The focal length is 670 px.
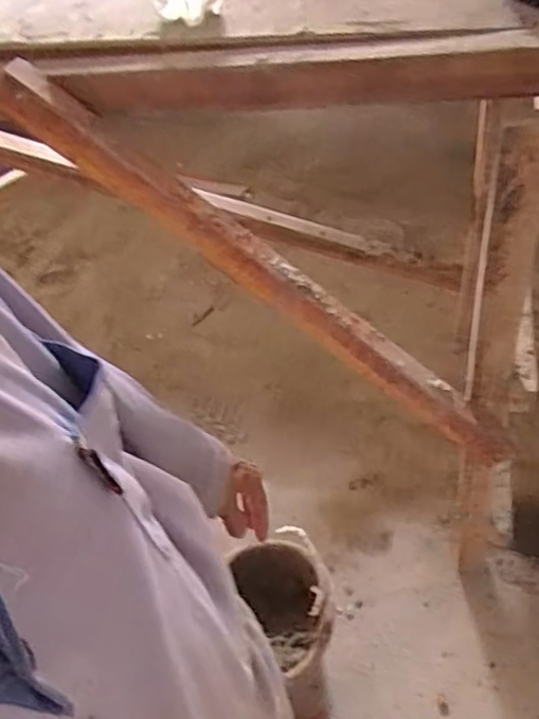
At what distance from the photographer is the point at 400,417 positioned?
152.5cm

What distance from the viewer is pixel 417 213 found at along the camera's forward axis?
6.019 ft

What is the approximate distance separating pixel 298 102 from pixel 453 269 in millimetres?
901

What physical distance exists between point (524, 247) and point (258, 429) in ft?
2.894

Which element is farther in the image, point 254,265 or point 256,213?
point 256,213

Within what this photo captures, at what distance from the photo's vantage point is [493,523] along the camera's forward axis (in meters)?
1.202

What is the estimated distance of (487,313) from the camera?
0.867 m

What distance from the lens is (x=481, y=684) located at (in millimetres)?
1207

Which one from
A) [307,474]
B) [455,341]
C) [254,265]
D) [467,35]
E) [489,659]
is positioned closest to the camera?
[467,35]

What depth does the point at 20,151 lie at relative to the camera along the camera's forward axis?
1208mm

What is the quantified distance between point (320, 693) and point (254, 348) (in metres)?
0.806

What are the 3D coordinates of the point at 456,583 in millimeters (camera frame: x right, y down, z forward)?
(370, 442, 1305)

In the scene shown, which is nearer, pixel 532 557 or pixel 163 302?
pixel 532 557

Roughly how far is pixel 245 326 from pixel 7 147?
0.713m

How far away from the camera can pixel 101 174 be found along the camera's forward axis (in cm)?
75.4

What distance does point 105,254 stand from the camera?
178.2 cm

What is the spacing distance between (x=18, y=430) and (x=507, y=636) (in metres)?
1.250

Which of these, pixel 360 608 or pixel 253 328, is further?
pixel 253 328

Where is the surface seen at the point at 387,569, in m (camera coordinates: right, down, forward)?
(0.236, 0.421, 1.334)

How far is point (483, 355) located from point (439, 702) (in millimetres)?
676

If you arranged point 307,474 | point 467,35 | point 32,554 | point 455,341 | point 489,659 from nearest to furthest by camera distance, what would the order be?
point 32,554 → point 467,35 → point 489,659 → point 307,474 → point 455,341

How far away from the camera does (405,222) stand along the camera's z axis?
1.859 meters

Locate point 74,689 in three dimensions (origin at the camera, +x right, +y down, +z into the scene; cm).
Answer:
(-7.2, 12.2, 25.1)
